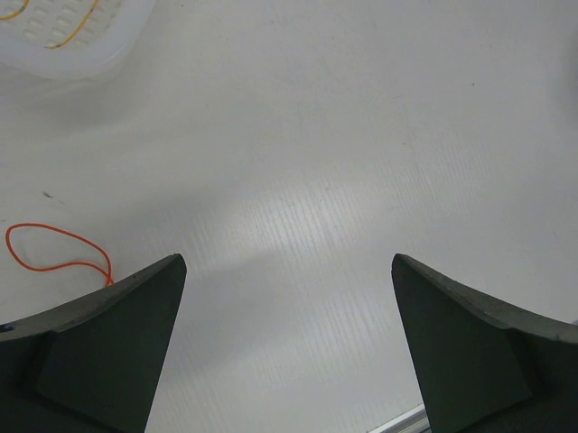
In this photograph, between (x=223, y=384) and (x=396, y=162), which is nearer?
(x=223, y=384)

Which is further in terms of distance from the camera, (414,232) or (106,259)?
(414,232)

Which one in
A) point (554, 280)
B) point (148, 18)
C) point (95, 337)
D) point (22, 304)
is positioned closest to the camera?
point (95, 337)

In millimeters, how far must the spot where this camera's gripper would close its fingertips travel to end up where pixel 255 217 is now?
138

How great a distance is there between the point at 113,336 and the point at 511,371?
93 millimetres

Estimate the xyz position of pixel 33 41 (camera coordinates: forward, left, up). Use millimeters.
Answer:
(250, 183, 129)

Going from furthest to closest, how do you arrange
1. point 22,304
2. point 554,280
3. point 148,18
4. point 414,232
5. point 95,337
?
1. point 554,280
2. point 414,232
3. point 148,18
4. point 22,304
5. point 95,337

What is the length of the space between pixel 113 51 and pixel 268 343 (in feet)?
0.728

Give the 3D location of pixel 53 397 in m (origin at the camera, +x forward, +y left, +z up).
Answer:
(0.069, 0.047, -0.035)

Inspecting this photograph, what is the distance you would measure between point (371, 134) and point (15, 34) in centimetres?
27.8

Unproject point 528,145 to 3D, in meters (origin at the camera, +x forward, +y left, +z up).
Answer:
(0.350, -0.238, 0.076)

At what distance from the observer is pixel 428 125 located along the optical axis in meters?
0.324

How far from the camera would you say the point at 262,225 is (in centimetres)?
28.4

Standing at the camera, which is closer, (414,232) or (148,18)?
(148,18)

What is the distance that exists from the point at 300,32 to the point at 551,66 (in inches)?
10.58

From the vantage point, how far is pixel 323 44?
30.4cm

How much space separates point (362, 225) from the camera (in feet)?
0.997

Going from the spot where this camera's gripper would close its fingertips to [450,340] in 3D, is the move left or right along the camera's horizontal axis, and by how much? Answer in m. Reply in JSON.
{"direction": "right", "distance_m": 0.046}

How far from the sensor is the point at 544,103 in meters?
0.358

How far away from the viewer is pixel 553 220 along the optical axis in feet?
1.160

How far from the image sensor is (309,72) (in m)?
0.300

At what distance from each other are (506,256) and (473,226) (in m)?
0.046

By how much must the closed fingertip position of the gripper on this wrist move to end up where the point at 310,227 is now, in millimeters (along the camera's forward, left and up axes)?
(144, -18, 13)

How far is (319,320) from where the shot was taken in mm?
292

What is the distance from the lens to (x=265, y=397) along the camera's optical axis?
280 millimetres

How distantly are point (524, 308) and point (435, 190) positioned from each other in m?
0.148

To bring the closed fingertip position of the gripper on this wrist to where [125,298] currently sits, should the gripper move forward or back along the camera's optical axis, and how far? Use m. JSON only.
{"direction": "back", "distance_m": 0.051}
